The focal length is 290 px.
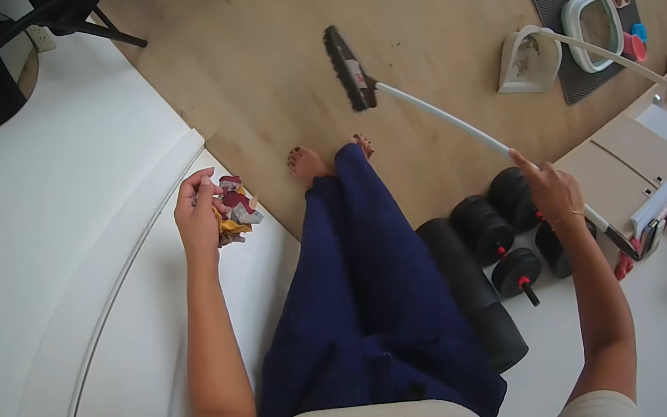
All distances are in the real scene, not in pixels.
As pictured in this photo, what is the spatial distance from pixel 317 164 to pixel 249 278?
40.5 centimetres

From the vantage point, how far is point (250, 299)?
24.90 inches

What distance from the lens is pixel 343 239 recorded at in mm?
609

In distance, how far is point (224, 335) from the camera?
1.064ft

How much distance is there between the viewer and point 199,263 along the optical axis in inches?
12.78

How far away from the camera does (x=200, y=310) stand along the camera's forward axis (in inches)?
12.47

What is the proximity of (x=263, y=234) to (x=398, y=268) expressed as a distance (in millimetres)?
474

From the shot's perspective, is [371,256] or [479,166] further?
[479,166]

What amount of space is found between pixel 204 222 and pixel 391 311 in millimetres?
305

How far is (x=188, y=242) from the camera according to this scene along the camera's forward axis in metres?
0.330

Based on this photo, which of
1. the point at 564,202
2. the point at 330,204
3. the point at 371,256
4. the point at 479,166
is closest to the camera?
the point at 564,202

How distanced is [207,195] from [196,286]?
11.7 cm

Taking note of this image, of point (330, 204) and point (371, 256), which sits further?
point (330, 204)

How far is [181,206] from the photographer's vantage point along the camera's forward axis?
0.342 metres

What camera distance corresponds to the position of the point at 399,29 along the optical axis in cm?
73.2

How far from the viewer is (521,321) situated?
2.265 feet

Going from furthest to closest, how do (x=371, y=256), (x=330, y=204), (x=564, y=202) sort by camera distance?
1. (x=330, y=204)
2. (x=371, y=256)
3. (x=564, y=202)

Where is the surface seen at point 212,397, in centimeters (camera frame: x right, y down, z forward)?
(-14.3, 21.6, 26.6)

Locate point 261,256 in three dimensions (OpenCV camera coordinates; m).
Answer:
(-0.195, 0.126, 0.764)

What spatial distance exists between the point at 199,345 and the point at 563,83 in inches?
54.24

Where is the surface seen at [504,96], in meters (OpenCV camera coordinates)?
(0.593, -0.409, 0.848)

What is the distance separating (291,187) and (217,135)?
0.299m
